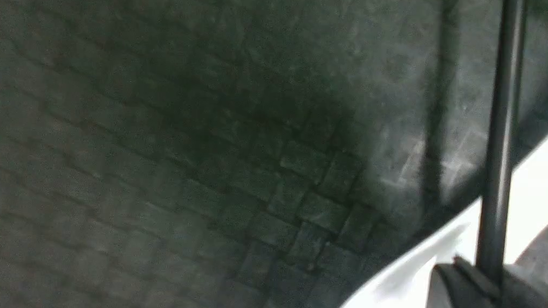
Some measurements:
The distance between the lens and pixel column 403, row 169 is 13.6 centimetres.
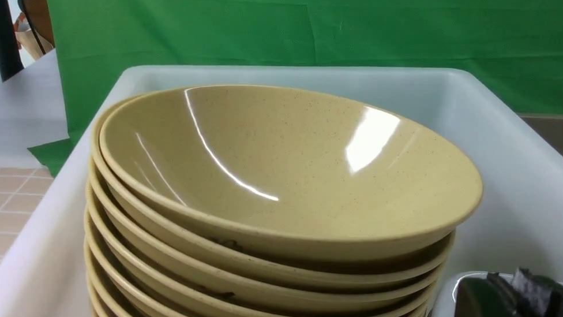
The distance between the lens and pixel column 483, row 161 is 53.0 centimetres.
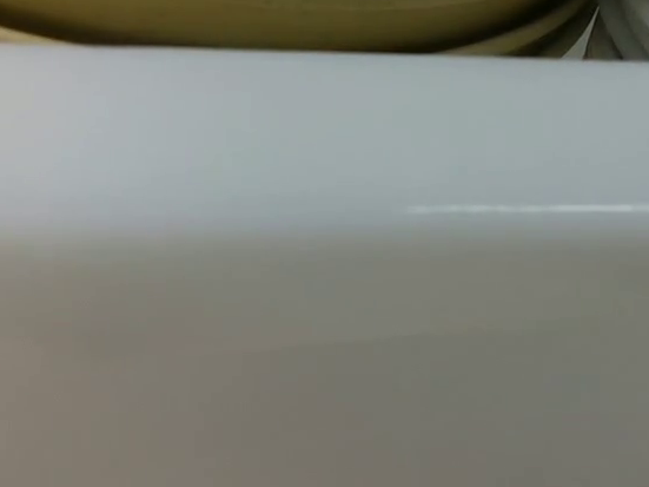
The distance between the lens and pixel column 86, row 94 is 13.4 centimetres.
